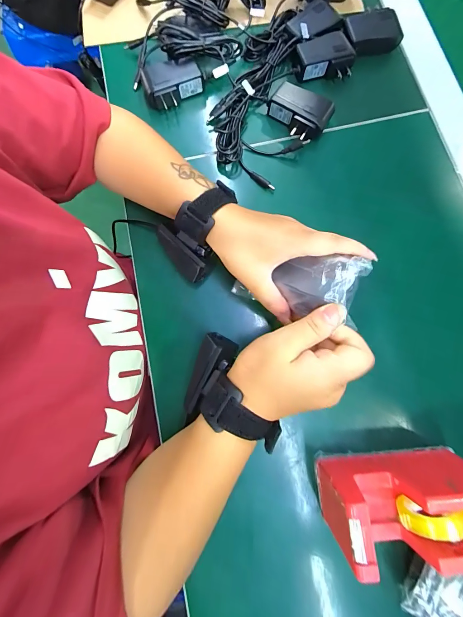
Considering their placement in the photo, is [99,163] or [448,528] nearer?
[448,528]

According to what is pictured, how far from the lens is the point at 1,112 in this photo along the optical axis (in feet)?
0.601

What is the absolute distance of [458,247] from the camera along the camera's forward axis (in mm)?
341

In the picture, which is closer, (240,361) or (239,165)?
(240,361)

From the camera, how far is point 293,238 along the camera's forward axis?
0.784 ft

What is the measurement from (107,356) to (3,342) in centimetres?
8.2

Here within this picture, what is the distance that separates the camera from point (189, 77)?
0.312 meters

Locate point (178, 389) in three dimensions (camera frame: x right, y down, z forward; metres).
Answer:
(-0.056, 0.078, 0.331)

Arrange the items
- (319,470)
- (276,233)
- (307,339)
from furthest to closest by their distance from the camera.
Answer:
(319,470)
(276,233)
(307,339)

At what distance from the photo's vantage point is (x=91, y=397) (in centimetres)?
23.4

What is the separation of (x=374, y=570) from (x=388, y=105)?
458mm

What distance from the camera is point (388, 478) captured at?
0.941 ft

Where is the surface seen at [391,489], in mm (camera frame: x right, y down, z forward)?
(136, 147, 288)

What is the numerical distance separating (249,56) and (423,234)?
0.319 meters

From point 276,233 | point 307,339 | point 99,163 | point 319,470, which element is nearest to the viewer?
point 307,339

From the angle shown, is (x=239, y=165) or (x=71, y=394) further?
(x=239, y=165)

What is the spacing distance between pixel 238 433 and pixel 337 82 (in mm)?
416

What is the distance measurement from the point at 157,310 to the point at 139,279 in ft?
0.132

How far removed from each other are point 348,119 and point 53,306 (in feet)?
1.269

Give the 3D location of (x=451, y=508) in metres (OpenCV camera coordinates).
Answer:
(0.158, 0.137, 0.246)

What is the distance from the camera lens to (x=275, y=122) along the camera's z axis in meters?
0.336

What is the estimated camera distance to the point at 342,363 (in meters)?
0.213

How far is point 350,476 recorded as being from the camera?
28.5 centimetres
